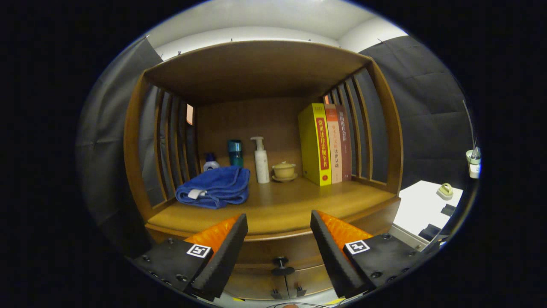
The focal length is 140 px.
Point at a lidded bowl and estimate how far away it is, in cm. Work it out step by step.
Location: (284, 171)
Endpoints: (272, 171), (295, 171)
Size in pixels = 295 - 272 = 23 px
Actual size ≈ 8.0 cm
Distance from the camera = focal length * actual size / size in pixels = 140 * 8.0 / 23 = 48.7 cm
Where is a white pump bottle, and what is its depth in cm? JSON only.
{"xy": [261, 160], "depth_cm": 49.7}
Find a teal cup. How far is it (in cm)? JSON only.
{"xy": [235, 153], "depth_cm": 48.1}
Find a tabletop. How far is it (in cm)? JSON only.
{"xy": [290, 209], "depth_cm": 26.2}
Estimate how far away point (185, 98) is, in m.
0.38
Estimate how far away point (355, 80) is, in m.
0.31
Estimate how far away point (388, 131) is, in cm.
23.0
